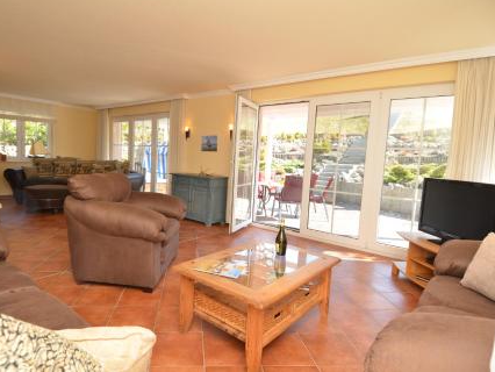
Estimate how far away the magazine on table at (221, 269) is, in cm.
190.5
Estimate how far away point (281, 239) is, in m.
2.213
